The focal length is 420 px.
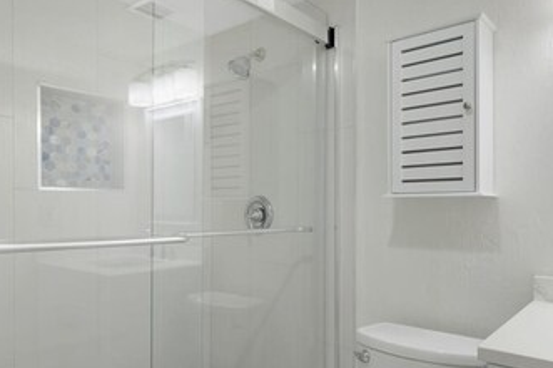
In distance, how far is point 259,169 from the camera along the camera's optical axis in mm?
1757

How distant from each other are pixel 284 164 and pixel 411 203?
1.83ft

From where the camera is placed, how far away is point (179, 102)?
1593 millimetres

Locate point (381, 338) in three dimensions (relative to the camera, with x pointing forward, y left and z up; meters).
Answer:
(1.37, -0.36, -0.53)

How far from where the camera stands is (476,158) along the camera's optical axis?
4.36 ft

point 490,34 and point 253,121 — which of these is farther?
point 253,121

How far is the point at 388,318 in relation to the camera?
5.38ft

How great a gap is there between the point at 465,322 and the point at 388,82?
92cm

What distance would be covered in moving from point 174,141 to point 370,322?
1051 mm

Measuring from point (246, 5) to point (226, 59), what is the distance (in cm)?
21

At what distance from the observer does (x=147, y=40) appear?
1.50 metres

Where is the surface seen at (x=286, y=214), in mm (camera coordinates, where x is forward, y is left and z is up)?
(1818, -54, -140)

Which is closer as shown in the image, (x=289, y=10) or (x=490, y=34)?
(x=490, y=34)

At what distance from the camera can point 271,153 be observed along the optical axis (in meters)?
1.79

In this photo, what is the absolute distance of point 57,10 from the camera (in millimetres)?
1386

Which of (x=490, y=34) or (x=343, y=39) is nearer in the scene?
(x=490, y=34)

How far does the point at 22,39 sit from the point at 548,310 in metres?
1.71

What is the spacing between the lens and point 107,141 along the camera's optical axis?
4.82 ft

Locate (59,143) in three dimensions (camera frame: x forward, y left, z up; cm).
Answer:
(138, 64, 11)

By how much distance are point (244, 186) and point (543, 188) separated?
108cm

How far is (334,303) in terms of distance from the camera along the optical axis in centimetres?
184
